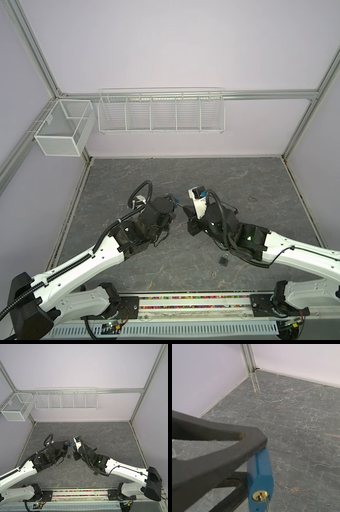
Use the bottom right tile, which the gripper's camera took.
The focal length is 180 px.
1. Is it the point at (314, 354) or the point at (295, 472) that's closer to the camera? Reply in plain English.
The nearer to the camera, of the point at (314, 354) and the point at (295, 472), is the point at (295, 472).
2. The point at (174, 487) vs the point at (195, 408), which is nearer the lens? Reply in plain English.
Between the point at (174, 487) and the point at (195, 408), the one more in the foreground is the point at (174, 487).
3. i need the depth for the point at (338, 371)
Reply in plain English.
The point at (338, 371) sits 588 mm from the camera.
4. Does the point at (184, 393) or the point at (303, 466) sit farther from the camera? Reply in plain English.
Ranking the point at (184, 393) and the point at (303, 466) by depth, the farther comes out as the point at (184, 393).
5. What is the direct line distance between the point at (195, 408) and the point at (314, 354)? Reply in plain English.
The point at (195, 408) and the point at (314, 354) sit about 448 mm from each other.
